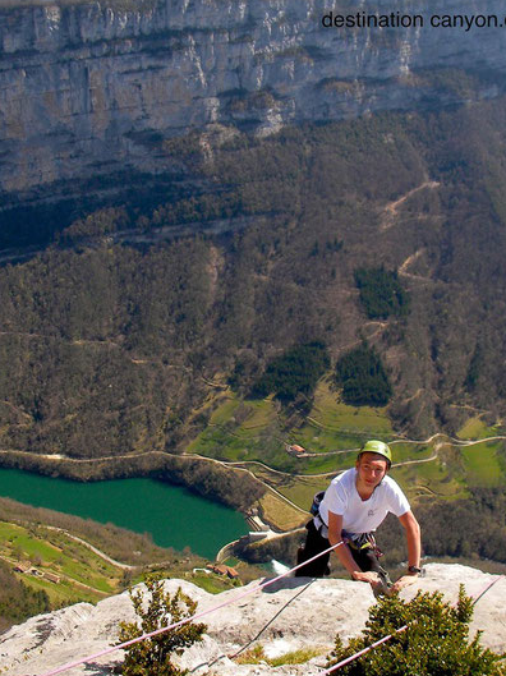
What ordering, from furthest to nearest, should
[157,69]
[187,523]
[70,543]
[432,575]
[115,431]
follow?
1. [157,69]
2. [115,431]
3. [187,523]
4. [70,543]
5. [432,575]

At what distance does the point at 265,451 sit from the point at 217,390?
11173mm

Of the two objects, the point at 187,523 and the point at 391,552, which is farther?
the point at 187,523

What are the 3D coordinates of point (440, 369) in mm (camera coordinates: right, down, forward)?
(18986, 3250, 70867)

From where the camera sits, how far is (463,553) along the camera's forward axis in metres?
50.1

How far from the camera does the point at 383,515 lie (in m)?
10.3

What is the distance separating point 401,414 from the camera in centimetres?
6435

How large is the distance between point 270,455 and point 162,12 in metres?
51.3

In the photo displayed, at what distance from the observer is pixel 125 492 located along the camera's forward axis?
198ft

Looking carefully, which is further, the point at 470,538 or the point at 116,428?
the point at 116,428

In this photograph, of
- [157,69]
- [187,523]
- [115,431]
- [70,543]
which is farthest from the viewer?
[157,69]

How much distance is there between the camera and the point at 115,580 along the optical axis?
138 feet

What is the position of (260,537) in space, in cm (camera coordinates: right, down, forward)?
(52, 1461, 5128)

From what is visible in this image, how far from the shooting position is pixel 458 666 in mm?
7502

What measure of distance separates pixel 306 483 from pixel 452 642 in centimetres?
5046

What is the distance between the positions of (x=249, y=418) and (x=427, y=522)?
66.3 feet

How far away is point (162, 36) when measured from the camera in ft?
262

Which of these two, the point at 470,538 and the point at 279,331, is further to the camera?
the point at 279,331

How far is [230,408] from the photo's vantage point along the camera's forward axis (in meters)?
68.2

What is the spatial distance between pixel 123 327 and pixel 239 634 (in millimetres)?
67241

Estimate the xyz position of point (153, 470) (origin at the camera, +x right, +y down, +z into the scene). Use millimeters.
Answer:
(-8763, 11782, 62292)

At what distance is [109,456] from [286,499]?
1756 centimetres

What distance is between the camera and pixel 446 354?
7187cm
